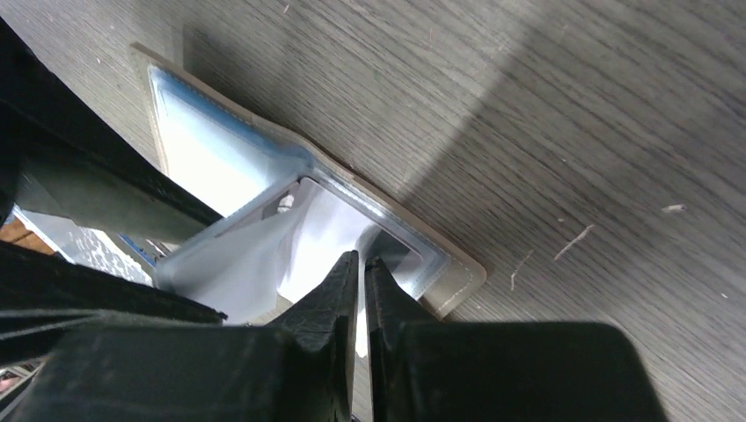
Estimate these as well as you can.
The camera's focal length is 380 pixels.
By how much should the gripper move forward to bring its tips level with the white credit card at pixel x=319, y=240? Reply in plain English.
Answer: I'd say 1.5 cm.
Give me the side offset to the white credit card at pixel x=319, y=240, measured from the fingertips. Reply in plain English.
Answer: It's 1.8 cm left.
